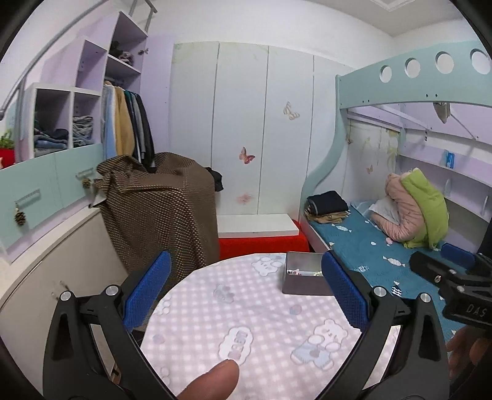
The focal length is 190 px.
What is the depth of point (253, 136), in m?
1.421
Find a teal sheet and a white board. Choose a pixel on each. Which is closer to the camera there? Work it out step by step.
Teal sheet: at (359, 243), depth ≈ 108.8 cm
White board: at (241, 67), depth ≈ 122.3 cm
Depths: 108.8 < 122.3
Answer: teal sheet
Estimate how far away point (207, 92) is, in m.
1.270
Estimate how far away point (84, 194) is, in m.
0.663
